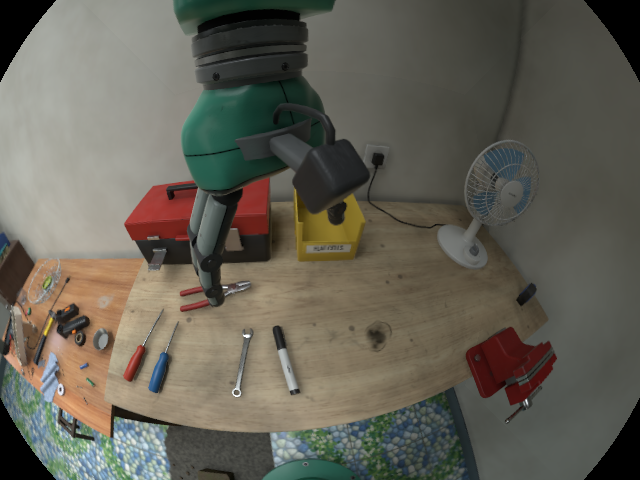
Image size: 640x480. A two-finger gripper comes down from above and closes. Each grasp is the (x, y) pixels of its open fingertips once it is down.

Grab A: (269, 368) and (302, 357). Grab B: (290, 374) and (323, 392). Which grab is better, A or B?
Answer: A

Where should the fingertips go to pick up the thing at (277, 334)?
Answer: [[274, 362], [295, 358]]

